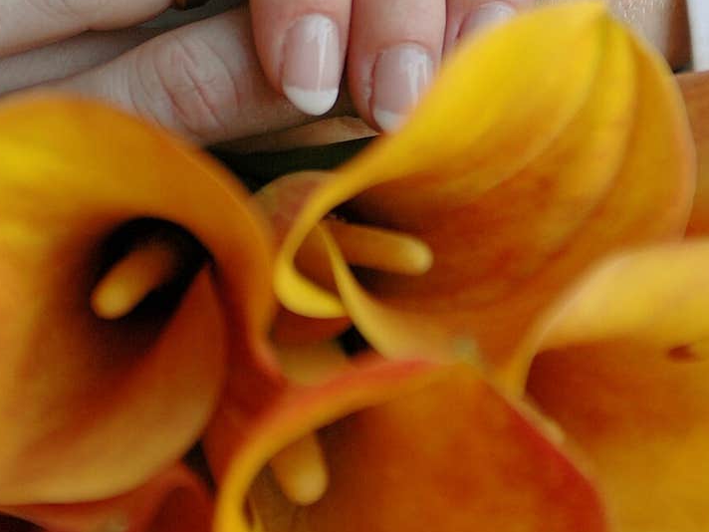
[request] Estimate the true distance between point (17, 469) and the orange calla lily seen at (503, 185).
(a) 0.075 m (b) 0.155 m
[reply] (a) 0.075 m
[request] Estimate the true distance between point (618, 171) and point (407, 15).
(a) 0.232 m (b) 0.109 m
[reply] (b) 0.109 m
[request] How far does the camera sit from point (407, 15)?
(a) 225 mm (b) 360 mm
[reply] (b) 360 mm
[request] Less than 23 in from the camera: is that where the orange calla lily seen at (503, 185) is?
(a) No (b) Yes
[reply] (b) Yes
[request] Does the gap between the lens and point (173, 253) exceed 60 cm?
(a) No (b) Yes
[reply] (a) No
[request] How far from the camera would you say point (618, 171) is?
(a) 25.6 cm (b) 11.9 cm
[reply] (a) 25.6 cm
